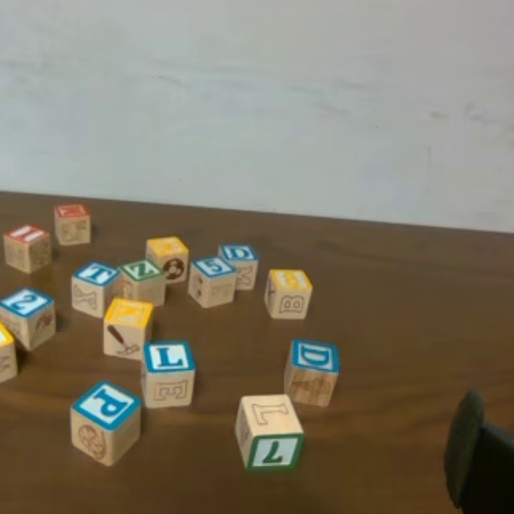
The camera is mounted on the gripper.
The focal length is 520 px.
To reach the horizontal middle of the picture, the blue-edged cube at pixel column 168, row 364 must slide right.
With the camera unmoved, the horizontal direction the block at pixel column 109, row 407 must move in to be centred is right.
